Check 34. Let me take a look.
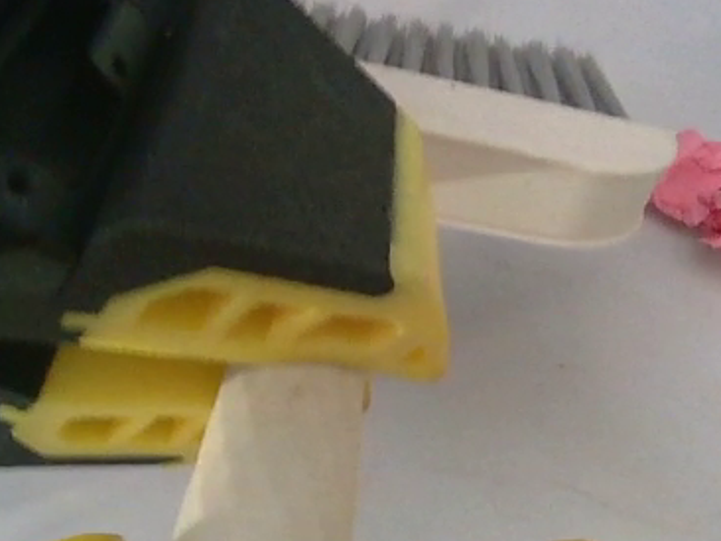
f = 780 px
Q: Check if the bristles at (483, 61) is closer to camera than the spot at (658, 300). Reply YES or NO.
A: YES
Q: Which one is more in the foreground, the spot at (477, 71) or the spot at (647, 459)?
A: spot at (477, 71)
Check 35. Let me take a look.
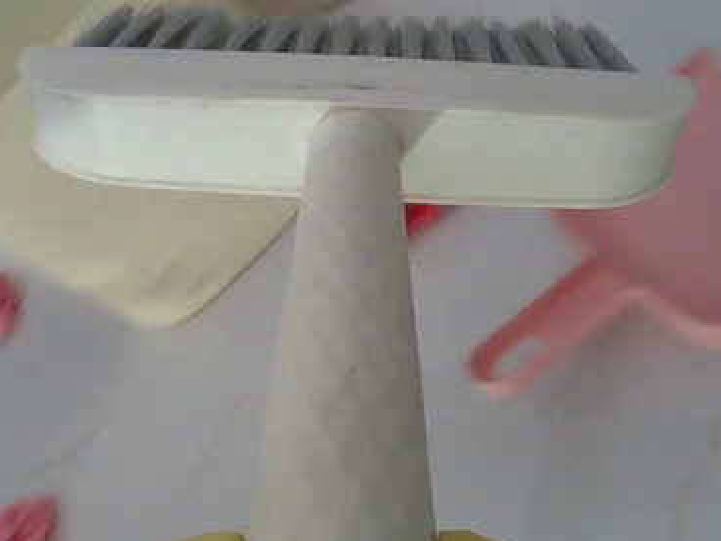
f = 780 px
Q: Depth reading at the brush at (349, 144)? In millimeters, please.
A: 153
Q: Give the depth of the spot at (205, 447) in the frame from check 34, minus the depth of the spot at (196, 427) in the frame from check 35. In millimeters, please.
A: -374
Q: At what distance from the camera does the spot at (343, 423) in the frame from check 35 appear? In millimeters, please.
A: 94
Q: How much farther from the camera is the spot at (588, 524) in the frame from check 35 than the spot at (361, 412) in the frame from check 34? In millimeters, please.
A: 219
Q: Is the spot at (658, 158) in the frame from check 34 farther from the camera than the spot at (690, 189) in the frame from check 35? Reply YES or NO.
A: NO
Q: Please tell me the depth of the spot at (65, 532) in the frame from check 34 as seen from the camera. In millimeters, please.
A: 278
